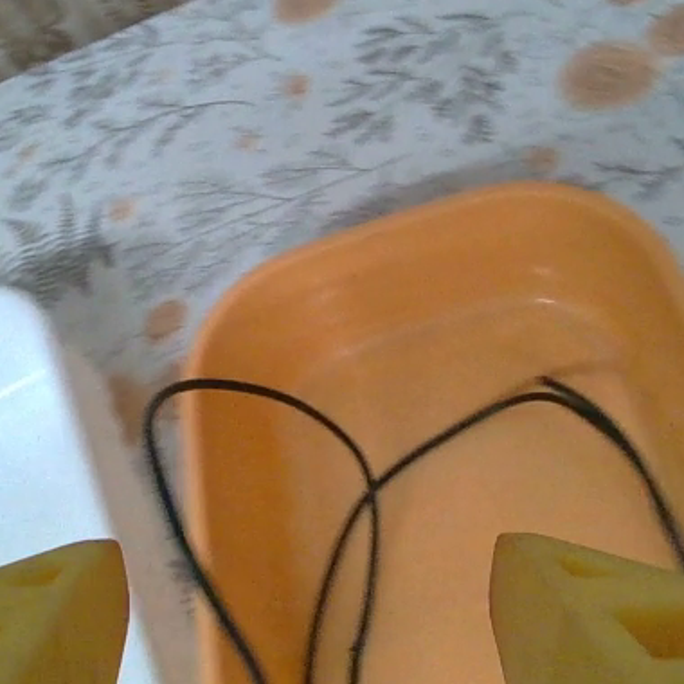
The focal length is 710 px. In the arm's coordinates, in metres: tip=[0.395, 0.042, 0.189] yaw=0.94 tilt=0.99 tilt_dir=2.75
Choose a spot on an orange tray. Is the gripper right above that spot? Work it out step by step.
Orange tray: at (416, 315)
Going straight down, the gripper lands at: (480, 644)
Offset right in the image ≈ -0.007 m
Offset up in the image ≈ 0.120 m
Image right, in the arm's axes = (cos(yaw), sin(yaw)) = (cos(0.94), sin(0.94)) = (0.590, 0.808)
Image up, in the arm's axes = (-sin(yaw), cos(yaw)) = (-0.808, 0.590)
Move = offset right · image right + offset up · image up = -0.007 · (0.590, 0.808) + 0.120 · (-0.808, 0.590) = (-0.101, 0.065) m
Target = tip + move = (0.395, 0.042) + (-0.101, 0.065) = (0.294, 0.107) m
Length of the move = √((-0.101)² + 0.065²) = 0.120 m
Lined up (within 0.02 m)? 0.120 ≥ 0.02, so no
